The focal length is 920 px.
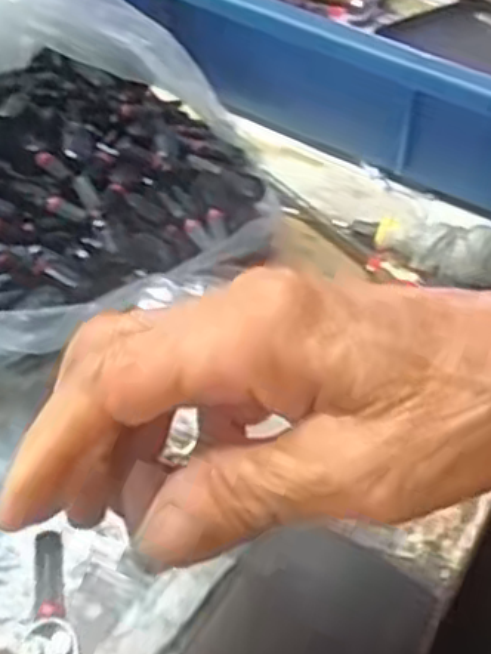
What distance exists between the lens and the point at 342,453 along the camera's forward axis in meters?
0.196

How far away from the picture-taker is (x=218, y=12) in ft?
1.456

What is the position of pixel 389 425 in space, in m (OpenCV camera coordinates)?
(0.030, 0.020, 0.195)

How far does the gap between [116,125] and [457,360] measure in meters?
0.276

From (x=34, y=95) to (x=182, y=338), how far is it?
0.252 meters

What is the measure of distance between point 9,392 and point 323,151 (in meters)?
0.211

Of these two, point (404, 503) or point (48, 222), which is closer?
point (404, 503)

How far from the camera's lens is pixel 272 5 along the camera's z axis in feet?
1.395

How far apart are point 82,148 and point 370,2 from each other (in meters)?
0.259

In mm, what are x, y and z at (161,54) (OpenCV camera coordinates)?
(-40, -129, 425)

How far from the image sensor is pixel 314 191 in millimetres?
455

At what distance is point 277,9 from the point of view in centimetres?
42.5

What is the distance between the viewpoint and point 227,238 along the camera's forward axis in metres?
0.399

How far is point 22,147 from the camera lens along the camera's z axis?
0.403 metres

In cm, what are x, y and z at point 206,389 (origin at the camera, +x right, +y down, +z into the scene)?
(-0.8, 1.3, 20.1)

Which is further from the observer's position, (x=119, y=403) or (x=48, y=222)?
(x=48, y=222)

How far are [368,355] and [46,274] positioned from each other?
0.207m

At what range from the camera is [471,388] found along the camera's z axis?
19.5 centimetres

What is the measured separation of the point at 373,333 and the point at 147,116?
276 millimetres

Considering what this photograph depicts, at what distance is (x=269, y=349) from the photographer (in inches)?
7.71
